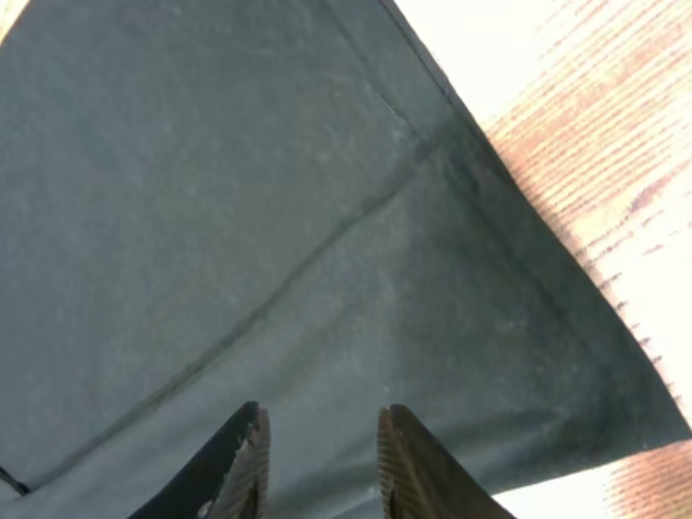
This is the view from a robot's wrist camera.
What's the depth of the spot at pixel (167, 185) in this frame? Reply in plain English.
I'd say 226 millimeters.

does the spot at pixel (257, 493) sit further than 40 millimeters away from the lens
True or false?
true

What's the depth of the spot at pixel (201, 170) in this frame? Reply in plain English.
That's 220 millimeters.

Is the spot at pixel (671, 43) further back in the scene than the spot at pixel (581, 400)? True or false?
false

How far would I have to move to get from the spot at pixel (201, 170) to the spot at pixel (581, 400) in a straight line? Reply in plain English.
Looks like 204 millimeters.

